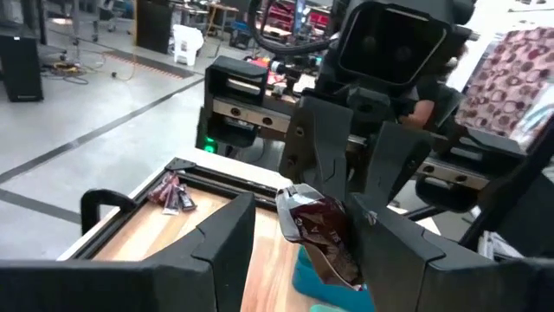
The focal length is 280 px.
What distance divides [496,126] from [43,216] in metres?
3.932

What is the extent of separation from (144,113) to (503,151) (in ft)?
10.859

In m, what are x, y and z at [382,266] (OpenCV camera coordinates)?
(0.029, 0.031, 0.079)

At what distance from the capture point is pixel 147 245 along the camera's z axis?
1.622 feet

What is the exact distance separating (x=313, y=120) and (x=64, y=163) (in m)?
2.397

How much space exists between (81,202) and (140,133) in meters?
2.304

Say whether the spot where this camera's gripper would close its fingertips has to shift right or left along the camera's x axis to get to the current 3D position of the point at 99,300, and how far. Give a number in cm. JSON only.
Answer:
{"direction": "left", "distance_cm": 3.3}

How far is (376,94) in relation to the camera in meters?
0.162

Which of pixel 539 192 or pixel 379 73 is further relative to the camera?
pixel 539 192

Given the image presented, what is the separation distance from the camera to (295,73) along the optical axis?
1718 millimetres

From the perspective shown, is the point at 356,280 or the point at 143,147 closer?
the point at 356,280

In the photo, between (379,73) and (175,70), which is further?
(175,70)

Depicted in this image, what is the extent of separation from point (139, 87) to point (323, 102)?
158.66 inches

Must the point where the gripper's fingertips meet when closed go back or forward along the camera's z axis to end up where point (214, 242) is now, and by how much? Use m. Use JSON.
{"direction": "back", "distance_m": 0.044}

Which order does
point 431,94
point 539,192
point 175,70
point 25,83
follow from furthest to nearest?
point 175,70
point 25,83
point 539,192
point 431,94

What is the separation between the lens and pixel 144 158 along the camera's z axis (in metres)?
2.281

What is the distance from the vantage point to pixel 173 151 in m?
2.489

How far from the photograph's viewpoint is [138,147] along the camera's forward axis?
239.5cm

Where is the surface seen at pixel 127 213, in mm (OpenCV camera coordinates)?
(-289, 105, 533)

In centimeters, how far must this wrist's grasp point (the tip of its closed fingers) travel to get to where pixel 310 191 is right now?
0.6

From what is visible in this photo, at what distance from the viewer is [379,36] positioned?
0.477ft

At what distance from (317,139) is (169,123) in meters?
3.049

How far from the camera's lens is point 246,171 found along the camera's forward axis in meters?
0.786

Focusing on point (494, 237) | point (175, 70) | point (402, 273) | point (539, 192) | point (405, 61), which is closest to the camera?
point (402, 273)

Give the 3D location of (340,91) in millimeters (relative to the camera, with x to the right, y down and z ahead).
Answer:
(37, -40, 166)

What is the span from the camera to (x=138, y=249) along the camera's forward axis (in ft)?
1.588

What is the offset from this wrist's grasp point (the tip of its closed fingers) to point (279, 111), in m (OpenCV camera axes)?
(-0.010, -0.048, 0.062)
